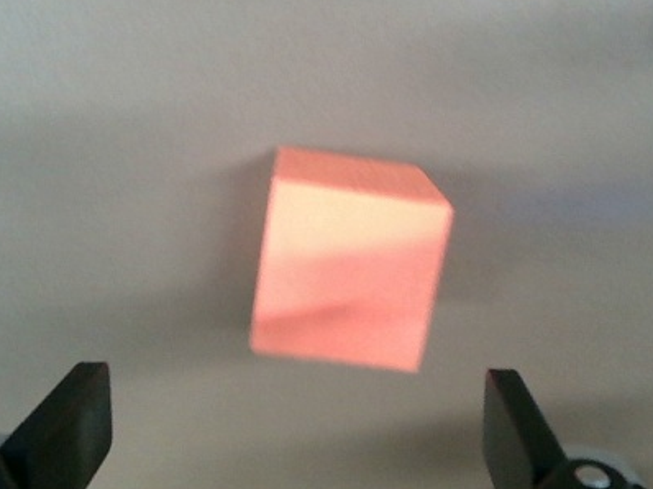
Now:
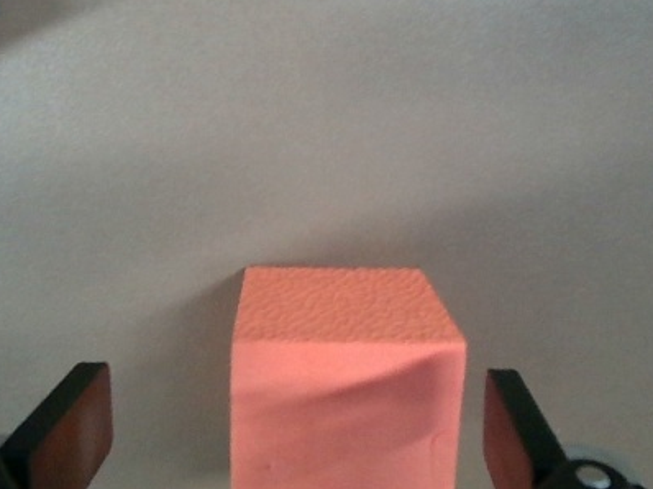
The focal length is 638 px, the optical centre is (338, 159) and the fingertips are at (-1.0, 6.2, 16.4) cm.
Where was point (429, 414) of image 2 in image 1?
[415, 258]
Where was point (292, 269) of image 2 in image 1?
[317, 151]
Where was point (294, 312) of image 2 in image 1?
[320, 174]
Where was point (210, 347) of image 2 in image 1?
[241, 211]
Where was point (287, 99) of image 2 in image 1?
[331, 13]
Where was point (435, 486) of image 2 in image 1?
[413, 315]
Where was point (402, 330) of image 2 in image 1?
[403, 193]
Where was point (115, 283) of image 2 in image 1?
[171, 144]
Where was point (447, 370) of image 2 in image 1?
[434, 225]
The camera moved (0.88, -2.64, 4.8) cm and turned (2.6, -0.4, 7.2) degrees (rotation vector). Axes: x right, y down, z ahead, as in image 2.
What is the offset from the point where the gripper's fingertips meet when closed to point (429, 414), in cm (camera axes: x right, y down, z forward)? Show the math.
Same point in image 1: (415, 258)
Lens distortion: small
Corrected for the turn = (415, 258) rotated by (-2.6, 0.4, -7.2) degrees = (434, 277)
Disparity in y = 277 − 414 = -137 px
Pixels from centre = 277 − 159 = 118 px
Depth = (focal length × move down − pixels from centre × move ahead) ÷ disparity = (638 × (-2.64) − 118 × 4.8) ÷ (-137) = (-1684.32 − 566.4) ÷ (-137) = -2250.72 ÷ (-137) = 16.4 cm
Right of the camera = (x − centre x) × depth ÷ focal length = (429 − 338) × 16.4 ÷ 638 = 2.3 cm
Down from the camera = (y − centre y) × depth ÷ focal length = (414 − 159) × 16.4 ÷ 638 = 6.6 cm
Offset = (right, down, depth) − fingertips = (2.3, 6.6, 16.4) − (-1.0, 6.2, 16.4) = (3.3, 0.4, 0.0) cm
Is that point where the fingertips would close? maybe
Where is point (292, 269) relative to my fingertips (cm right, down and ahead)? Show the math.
Same point in image 1: (317, 151)
Lens distortion: small
Corrected for the turn = (317, 151) rotated by (-2.6, 0.4, -7.2) degrees = (322, 182)
Disparity in y = 182 − 269 = -87 px
Pixels from centre = 182 − 159 = 23 px
Depth = (focal length × move down − pixels from centre × move ahead) ÷ disparity = (638 × (-2.64) − 23 × 4.8) ÷ (-87) = (-1684.32 − 110.4) ÷ (-87) = -1794.72 ÷ (-87) = 20.6 cm
Right of the camera = (x − centre x) × depth ÷ focal length = (292 − 338) × 20.6 ÷ 638 = -1.5 cm
Down from the camera = (y − centre y) × depth ÷ focal length = (269 − 159) × 20.6 ÷ 638 = 3.6 cm
Offset = (right, down, depth) − fingertips = (-1.5, 3.6, 20.6) − (-1.0, 6.2, 16.4) = (-0.5, -2.6, 4.2) cm
Is that point where the fingertips would close? no
